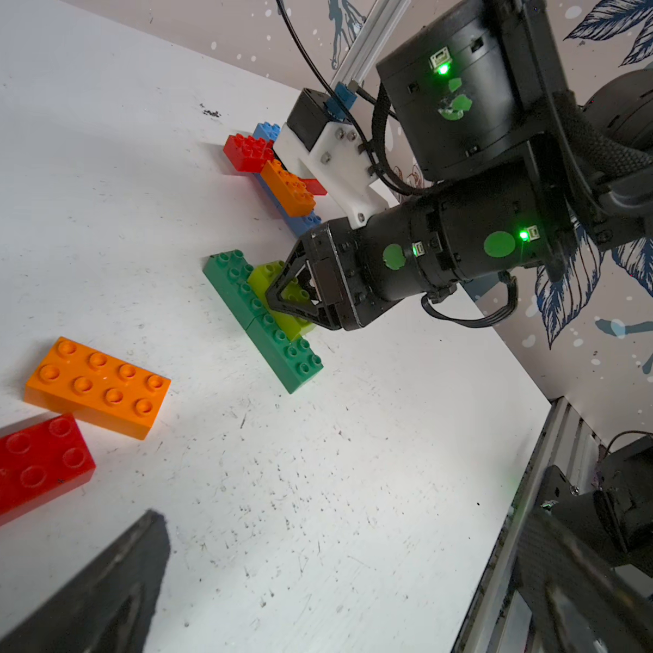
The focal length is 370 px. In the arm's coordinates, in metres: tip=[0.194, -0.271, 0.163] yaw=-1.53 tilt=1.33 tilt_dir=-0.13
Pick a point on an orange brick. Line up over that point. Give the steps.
Orange brick: at (85, 384)
Where the gripper would land: (166, 622)
Gap right in the image ≈ -0.080 m
Gap up in the image ≈ 0.088 m
Image right, in the arm's axes = (cos(yaw), sin(yaw)) = (cos(-1.53), sin(-1.53)) = (0.041, -0.999)
Image up, in the arm's axes = (-sin(yaw), cos(yaw)) = (0.999, 0.041)
Move = gap right × image right + gap up × image up = -0.080 × (0.041, -0.999) + 0.088 × (0.999, 0.041) = (0.085, 0.084) m
New position = tip + move = (0.194, -0.271) + (0.085, 0.084) = (0.279, -0.187) m
Length of the move = √(0.085² + 0.084²) = 0.120 m
Lined up before the move (within 0.02 m)? 0.120 ≥ 0.02, so no
